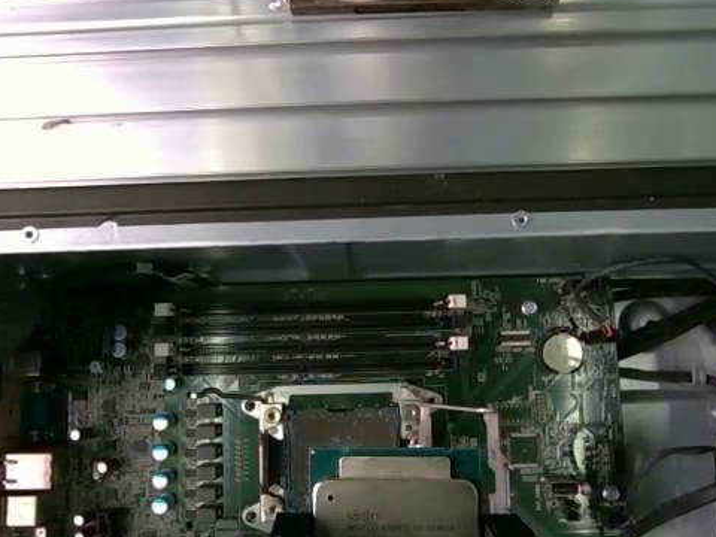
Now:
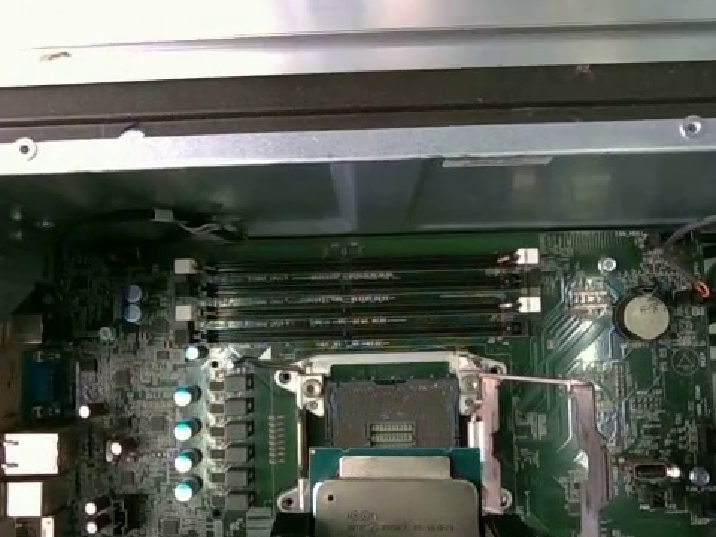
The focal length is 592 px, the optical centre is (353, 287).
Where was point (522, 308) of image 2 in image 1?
[452, 346]
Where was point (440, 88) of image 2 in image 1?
[335, 191]
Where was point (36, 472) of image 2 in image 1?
[32, 487]
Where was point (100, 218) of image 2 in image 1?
[91, 271]
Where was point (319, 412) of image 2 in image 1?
[279, 436]
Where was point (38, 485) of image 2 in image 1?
[33, 499]
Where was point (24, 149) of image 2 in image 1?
[28, 235]
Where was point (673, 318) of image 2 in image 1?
[586, 354]
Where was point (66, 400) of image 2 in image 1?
[59, 425]
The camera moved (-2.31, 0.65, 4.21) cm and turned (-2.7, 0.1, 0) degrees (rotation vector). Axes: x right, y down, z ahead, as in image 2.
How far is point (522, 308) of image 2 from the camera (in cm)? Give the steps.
Match in image 1: (452, 346)
Lens distortion: small
Corrected for the turn = (452, 346) rotated by (2.7, -0.1, 0) degrees = (451, 318)
Disparity in x = 451 - 522 = -71 px
Pixels from centre = 451 - 353 = 98 px
Depth = (focal length * move right - pixels from centre * move ahead) / disparity = (592 * (-2.31) - 98 * 4.21) / (-71) = (-1367.52 - 412.58) / (-71) = -1780.1 / (-71) = 25.1 cm
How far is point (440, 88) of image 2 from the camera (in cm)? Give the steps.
Match in image 1: (335, 191)
Lens distortion: small
Corrected for the turn = (335, 191) rotated by (2.7, -0.1, 0) degrees = (334, 162)
Disparity in x = 334 - 440 = -106 px
Pixels from centre = 334 - 353 = -19 px
Depth = (focal length * move right - pixels from centre * move ahead) / disparity = (592 * (-2.31) - (-19) * 4.21) / (-106) = (-1367.52 - (-79.99)) / (-106) = -1287.53 / (-106) = 12.1 cm
